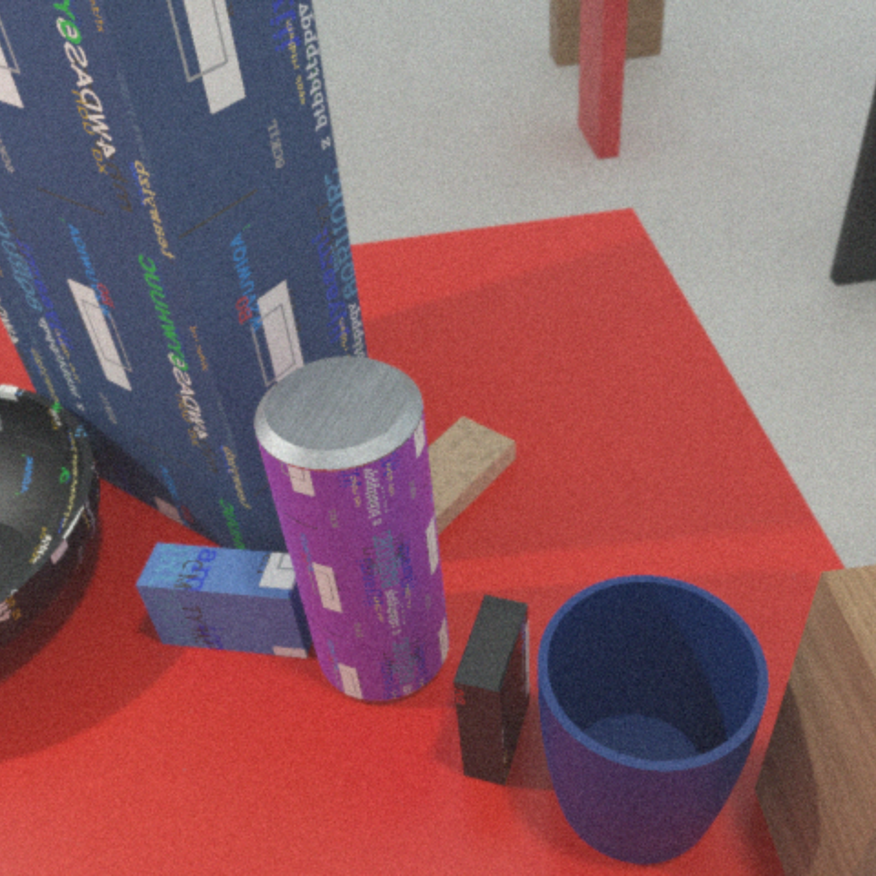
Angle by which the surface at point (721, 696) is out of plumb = 5 degrees
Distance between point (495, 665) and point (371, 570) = 2.0 in
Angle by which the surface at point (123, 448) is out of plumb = 0 degrees
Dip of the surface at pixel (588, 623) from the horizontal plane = 89 degrees
